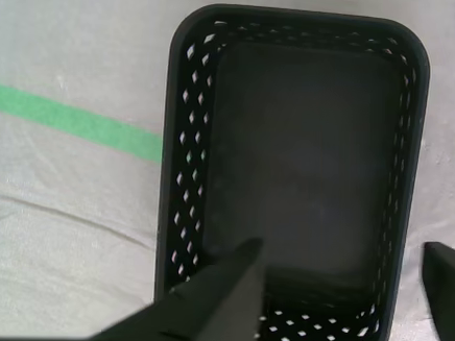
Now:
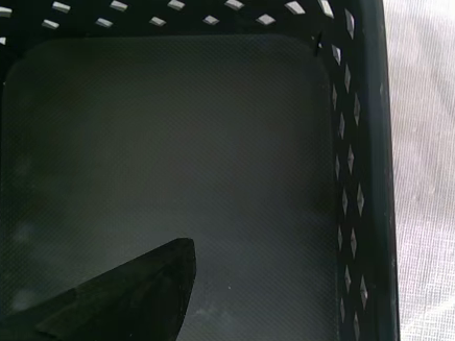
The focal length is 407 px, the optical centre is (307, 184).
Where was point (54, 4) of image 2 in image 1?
[258, 34]
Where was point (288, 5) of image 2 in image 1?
[384, 49]
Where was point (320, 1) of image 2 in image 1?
[401, 55]
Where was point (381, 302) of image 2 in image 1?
[402, 212]
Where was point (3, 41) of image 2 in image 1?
[225, 45]
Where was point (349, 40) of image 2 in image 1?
[412, 82]
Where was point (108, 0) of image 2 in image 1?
[287, 36]
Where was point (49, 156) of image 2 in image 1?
[239, 109]
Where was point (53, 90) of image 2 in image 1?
[244, 72]
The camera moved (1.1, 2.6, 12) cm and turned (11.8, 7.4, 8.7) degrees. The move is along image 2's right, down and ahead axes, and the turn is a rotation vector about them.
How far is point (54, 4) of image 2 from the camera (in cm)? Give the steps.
Match in image 1: (258, 34)
Lens distortion: small
Without the rotation = (258, 34) rotated by (-11.8, -7.4, -8.7) degrees = (192, 133)
Disparity in x = 192 - 54 = 138 px
Pixels from centre = 192 - 307 = -115 px
Depth = (focal length * move right - pixels from centre * move ahead) / disparity = (407 * 1.1 - (-115) * 12) / 138 = (447.7 - (-1380)) / 138 = 1827.7 / 138 = 13.2 cm
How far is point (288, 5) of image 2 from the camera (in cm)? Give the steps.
Match in image 1: (384, 49)
Lens distortion: small
Without the rotation = (384, 49) rotated by (-11.8, -7.4, -8.7) degrees = (314, 133)
Disparity in y = 133 - 5 = 128 px
Pixels from centre = 133 - 184 = -51 px
Depth = (focal length * move down - pixels from centre * move ahead) / disparity = (407 * 2.6 - (-51) * 12) / 128 = (1058.2 - (-612)) / 128 = 1670.2 / 128 = 13.0 cm
